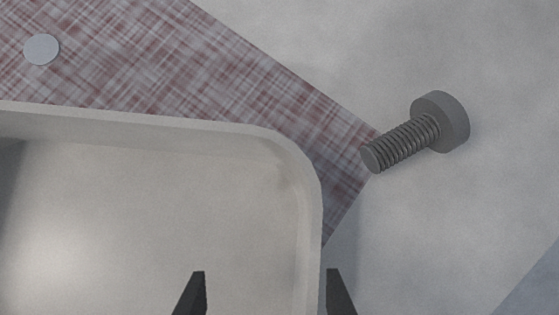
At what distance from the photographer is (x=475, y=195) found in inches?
8.86

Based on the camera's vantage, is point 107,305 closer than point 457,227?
Yes

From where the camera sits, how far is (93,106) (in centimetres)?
22.4

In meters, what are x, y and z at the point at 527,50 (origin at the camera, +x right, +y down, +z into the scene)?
(0.181, -0.078, 0.251)

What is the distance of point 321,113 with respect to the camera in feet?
0.758

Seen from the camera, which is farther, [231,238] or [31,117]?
[231,238]

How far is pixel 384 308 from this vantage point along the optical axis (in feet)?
0.679

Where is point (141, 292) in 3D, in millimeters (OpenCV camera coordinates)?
(-79, 77, 198)

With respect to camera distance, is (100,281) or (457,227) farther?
(457,227)

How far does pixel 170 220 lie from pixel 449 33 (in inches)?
9.11

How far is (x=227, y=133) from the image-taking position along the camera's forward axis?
0.539 ft

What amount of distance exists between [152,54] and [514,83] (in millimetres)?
253

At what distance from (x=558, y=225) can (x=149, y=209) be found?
26.0 cm

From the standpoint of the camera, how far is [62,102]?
0.732 ft

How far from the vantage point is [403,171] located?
226mm

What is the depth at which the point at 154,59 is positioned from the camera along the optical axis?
0.764 ft

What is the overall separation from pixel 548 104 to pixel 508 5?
80 millimetres
